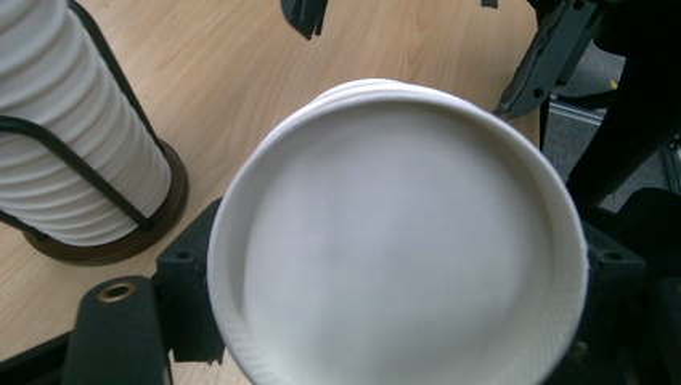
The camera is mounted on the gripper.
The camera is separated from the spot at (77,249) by 22.3 centimetres.
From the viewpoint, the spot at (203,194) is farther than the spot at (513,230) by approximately 19.5 centimetres.
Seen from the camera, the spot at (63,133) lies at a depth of 15.7 centimetres.
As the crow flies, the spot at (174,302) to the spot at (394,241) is 4.6 centimetres.
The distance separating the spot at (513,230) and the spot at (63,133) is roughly 18.6 centimetres.
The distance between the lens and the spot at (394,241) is 7.1 centimetres.
